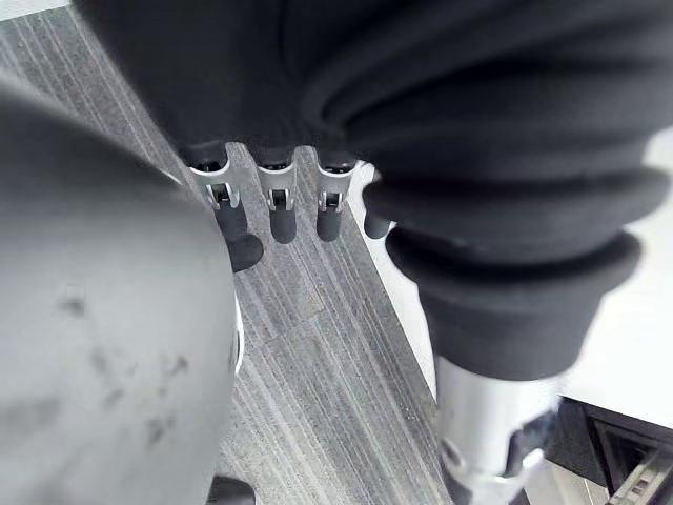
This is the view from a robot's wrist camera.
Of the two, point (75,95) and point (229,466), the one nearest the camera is point (75,95).
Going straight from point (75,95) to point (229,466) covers 64.7 centimetres.
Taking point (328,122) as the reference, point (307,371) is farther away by 56.6 centimetres.
